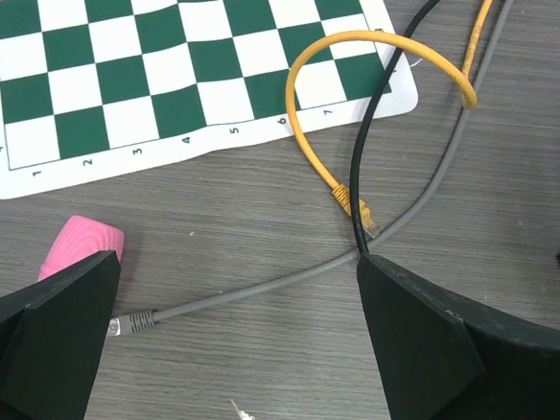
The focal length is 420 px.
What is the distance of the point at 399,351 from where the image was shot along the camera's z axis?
115 millimetres

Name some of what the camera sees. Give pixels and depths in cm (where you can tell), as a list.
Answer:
- loose yellow plug (343, 198): 30.0 cm
- loose grey cable plug (135, 320)

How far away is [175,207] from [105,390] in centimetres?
13.0

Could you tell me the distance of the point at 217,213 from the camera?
11.65 inches

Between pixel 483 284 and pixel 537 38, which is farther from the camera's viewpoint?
pixel 537 38

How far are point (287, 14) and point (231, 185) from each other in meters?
0.154

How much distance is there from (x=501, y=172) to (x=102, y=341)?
309 mm

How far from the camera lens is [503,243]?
31.5 cm

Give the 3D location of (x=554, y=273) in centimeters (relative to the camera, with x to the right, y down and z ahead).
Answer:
(19.7, 4.6, 31.4)

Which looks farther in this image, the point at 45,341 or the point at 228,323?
the point at 228,323

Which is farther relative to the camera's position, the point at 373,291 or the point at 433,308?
the point at 373,291

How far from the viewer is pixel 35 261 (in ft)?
0.896

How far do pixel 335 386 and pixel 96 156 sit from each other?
0.233 metres

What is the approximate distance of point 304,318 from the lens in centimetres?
28.5

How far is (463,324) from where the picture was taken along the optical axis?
86mm

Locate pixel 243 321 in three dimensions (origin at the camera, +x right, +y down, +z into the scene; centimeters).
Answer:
(-2.6, 7.6, 28.0)

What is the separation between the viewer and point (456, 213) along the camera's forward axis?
0.317 meters

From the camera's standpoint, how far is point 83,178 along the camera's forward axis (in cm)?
29.0
